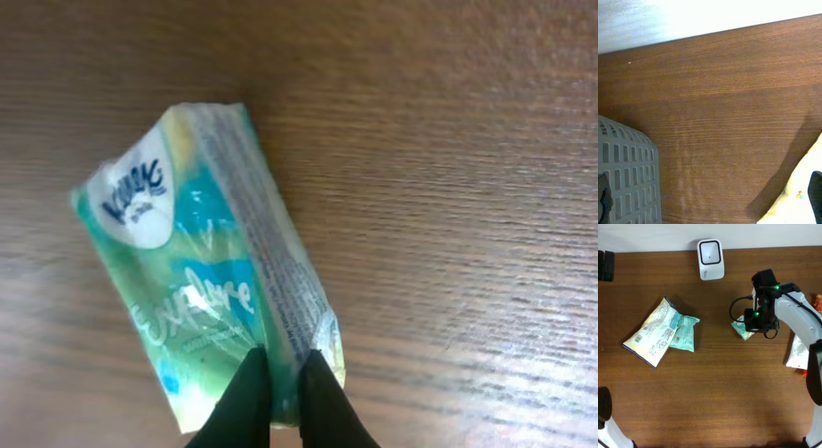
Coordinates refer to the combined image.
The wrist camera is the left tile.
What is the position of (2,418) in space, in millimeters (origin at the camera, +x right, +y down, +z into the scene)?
(-136, 89, 178)

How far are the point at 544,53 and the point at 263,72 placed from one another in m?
0.072

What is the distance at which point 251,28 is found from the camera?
0.109 meters

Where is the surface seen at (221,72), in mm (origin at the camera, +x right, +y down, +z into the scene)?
(-22, -43, 114)

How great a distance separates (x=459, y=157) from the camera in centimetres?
11.3

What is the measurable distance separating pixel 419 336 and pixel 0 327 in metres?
0.163

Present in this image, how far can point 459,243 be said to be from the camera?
0.122 meters

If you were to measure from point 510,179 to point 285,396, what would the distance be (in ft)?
0.274

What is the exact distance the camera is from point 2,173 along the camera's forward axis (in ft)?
0.442

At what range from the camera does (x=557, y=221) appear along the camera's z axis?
4.55 inches

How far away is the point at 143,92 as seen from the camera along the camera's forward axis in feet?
0.390

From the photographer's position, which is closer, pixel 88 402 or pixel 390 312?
pixel 390 312

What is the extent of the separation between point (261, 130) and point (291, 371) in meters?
0.068

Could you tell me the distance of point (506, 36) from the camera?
10.2cm

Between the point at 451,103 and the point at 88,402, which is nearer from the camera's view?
the point at 451,103

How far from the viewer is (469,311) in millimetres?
129
